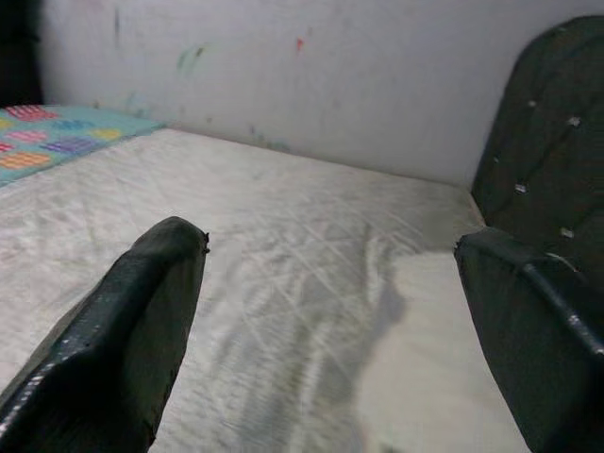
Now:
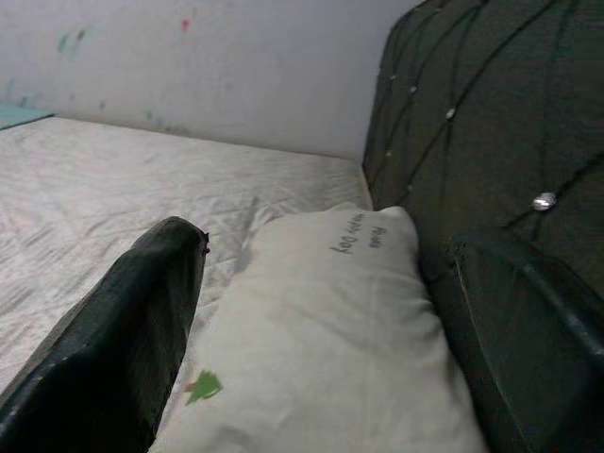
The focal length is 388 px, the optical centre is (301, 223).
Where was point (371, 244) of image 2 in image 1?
hidden
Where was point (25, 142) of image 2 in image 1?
[144, 152]
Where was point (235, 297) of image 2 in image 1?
[403, 356]
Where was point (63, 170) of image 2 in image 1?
[180, 182]
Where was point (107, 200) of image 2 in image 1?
[223, 217]
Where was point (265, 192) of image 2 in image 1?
[376, 218]
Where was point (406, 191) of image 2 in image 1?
[560, 238]
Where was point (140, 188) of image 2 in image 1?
[252, 206]
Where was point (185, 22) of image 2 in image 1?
[300, 41]
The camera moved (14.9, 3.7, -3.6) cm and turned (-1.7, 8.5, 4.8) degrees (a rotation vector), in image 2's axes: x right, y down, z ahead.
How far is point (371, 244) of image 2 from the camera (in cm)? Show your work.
Match in image 1: hidden, so can't triangulate
Depth ≈ 58.4 cm
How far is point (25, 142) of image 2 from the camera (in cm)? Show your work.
Match in image 1: (144, 152)
Lens distortion: small
With the camera's turn undone = (144, 152) rotated by (1.7, -8.5, -4.8) degrees = (65, 151)
Parallax in x = 65 - 25 = 40 px
Pixels from centre = 65 - 301 = -236 px
Depth = (focal length * move right - pixels from centre * move ahead) / parallax = (388 * 14.9 - (-236) * (-3.6)) / 40 = (5781.2 - 849.6) / 40 = 4931.6 / 40 = 123.3 cm
